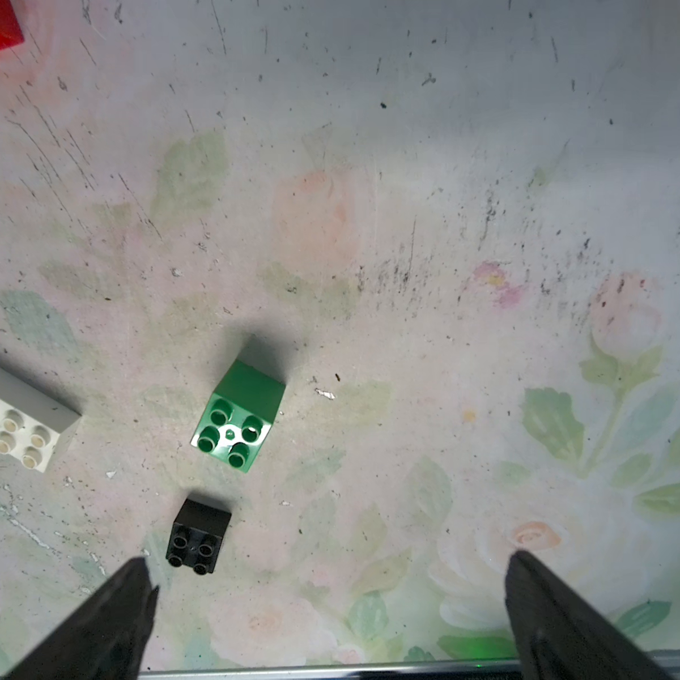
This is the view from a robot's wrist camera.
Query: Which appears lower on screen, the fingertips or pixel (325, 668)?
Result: pixel (325, 668)
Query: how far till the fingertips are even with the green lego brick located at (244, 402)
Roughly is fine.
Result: around 0.09 meters
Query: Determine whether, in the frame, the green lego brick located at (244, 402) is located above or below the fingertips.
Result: above
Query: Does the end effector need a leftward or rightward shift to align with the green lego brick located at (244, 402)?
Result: left
